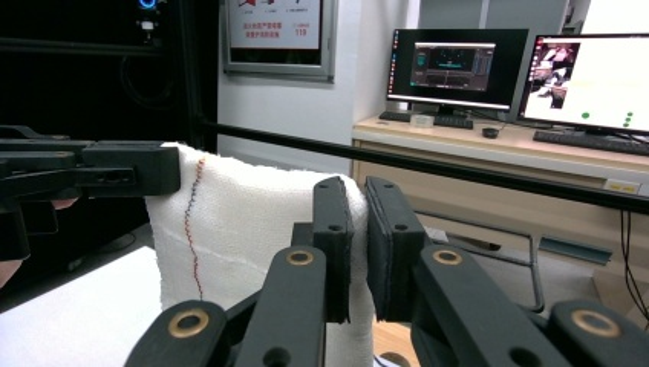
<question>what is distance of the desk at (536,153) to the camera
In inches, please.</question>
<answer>In this image, the depth of the desk at (536,153) is roughly 46.3 in.</answer>
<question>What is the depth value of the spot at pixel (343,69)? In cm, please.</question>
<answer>In camera coordinates, the spot at pixel (343,69) has a depth of 142.1 cm.</answer>
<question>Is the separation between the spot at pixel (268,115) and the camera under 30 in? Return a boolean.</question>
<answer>False</answer>
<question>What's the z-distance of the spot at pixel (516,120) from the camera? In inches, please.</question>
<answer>Along the camera's viewing axis, the spot at pixel (516,120) is 59.4 in out.</answer>
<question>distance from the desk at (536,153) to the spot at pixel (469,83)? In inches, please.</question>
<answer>The direct distance between the desk at (536,153) and the spot at pixel (469,83) works out to 21.5 in.</answer>
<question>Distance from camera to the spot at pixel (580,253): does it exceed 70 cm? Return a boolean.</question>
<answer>True</answer>
